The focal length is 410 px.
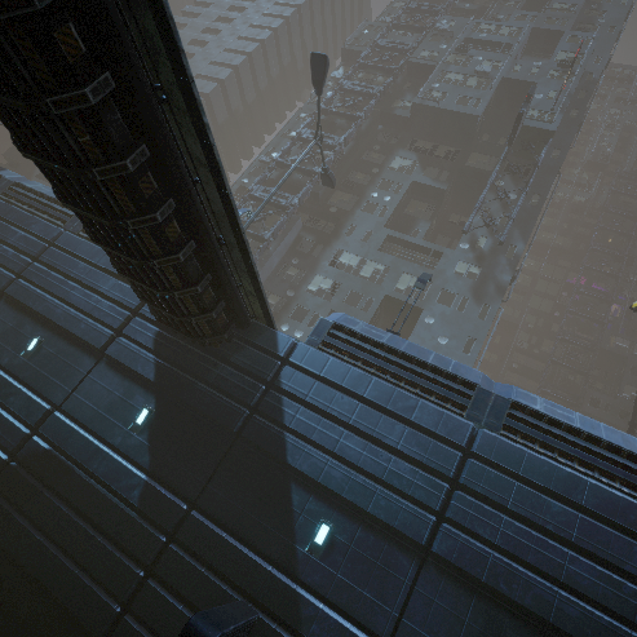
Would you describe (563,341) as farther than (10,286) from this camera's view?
Yes

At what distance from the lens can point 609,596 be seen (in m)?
9.75

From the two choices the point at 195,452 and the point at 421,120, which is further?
the point at 421,120

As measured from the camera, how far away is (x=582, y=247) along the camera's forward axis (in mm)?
62935

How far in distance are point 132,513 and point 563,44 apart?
167 feet

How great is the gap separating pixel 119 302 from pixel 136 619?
10.2 meters

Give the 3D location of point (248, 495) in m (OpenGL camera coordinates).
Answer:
(-2.02, -5.05, -11.55)

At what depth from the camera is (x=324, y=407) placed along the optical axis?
12.5 metres

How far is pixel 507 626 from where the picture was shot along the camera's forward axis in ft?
31.9

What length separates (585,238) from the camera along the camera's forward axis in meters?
63.5

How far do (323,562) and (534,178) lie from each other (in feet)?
118

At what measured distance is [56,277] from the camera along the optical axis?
52.9 feet

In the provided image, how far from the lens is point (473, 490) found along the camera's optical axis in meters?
11.1

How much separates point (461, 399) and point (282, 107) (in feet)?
197

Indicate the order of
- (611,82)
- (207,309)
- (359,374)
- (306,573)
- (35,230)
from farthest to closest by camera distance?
(611,82) > (35,230) > (359,374) > (207,309) > (306,573)

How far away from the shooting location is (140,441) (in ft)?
41.3

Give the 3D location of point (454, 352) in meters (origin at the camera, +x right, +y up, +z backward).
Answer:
(9.07, -2.31, -28.67)

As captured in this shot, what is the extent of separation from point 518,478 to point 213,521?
8.40 m

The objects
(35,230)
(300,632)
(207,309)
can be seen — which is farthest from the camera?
(35,230)

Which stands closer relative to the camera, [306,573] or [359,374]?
[306,573]

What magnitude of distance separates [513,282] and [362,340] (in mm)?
21669

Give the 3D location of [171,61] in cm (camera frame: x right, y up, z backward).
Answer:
(-252, 435, -695)

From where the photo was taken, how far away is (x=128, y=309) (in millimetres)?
15096
